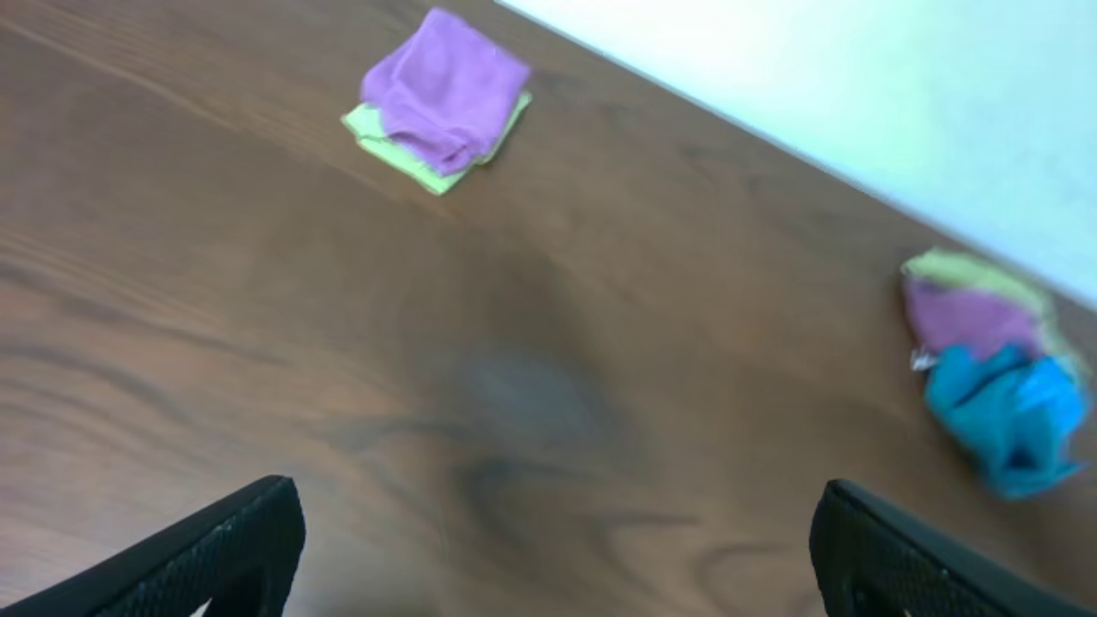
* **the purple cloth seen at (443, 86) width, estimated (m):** 0.127
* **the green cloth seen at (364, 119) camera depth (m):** 0.535
